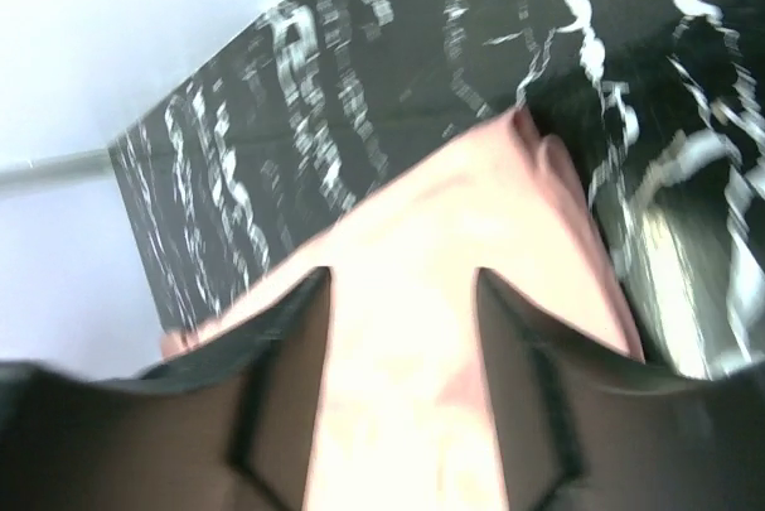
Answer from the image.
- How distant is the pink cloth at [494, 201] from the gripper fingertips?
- Approximately 72 mm.
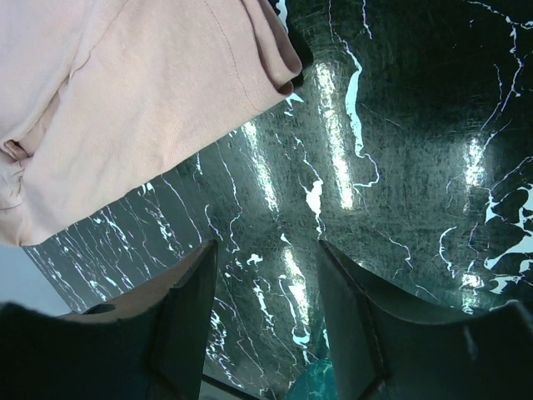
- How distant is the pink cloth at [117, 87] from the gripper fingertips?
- Approximately 180 mm.
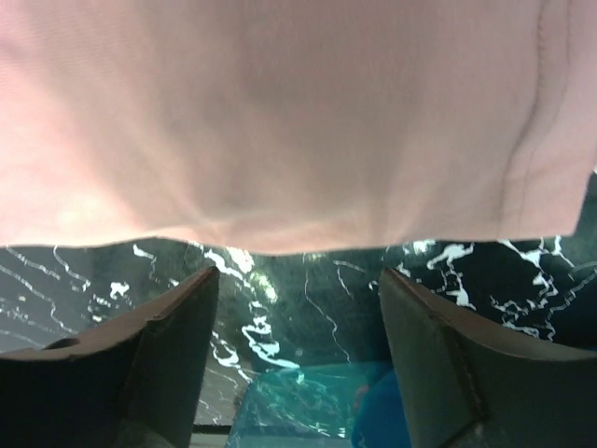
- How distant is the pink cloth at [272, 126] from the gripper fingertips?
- Approximately 59 mm.
